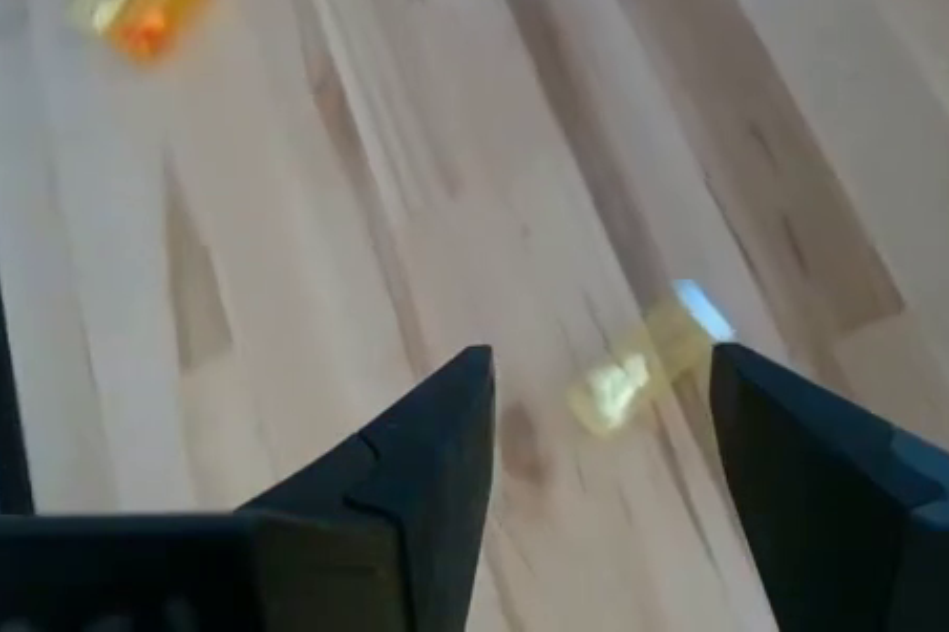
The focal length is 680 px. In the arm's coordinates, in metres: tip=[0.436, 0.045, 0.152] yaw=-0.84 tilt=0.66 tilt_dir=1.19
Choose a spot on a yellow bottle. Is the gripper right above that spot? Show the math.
Yellow bottle: pixel (639, 376)
Spot straight below the gripper: (713, 393)
Error right in the image ≈ -0.026 m
Error up in the image ≈ 0.006 m
Image right, in the arm's axes = (cos(yaw), sin(yaw)) = (cos(-0.84), sin(-0.84)) = (0.667, -0.745)
Image up, in the arm's axes = (-sin(yaw), cos(yaw)) = (0.745, 0.667)
Move = error right × image right + error up × image up = -0.026 × (0.667, -0.745) + 0.006 × (0.745, 0.667) = (-0.013, 0.023) m
New position = tip + move = (0.436, 0.045) + (-0.013, 0.023) = (0.423, 0.068) m
Length of the move = √((-0.013)² + 0.023²) = 0.026 m
Lined up (within 0.02 m)? 0.026 ≥ 0.02, so no
